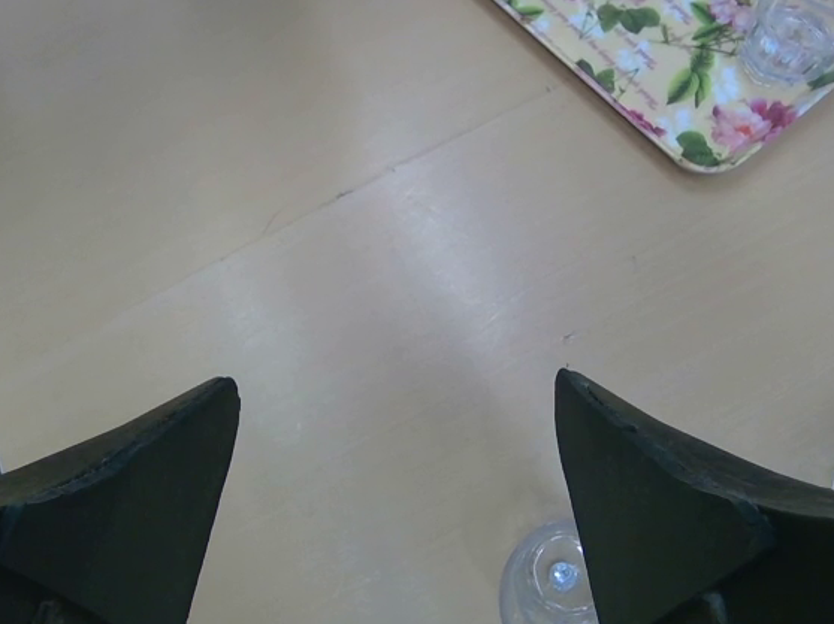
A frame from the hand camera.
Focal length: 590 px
Of the left or right border of the picture, which does the floral tray at 646,23 sit away from? -> left
Hooking the floral tray at 646,23 and towing it leftward across the picture would take it which way, away from the centre or toward the centre? -> toward the centre
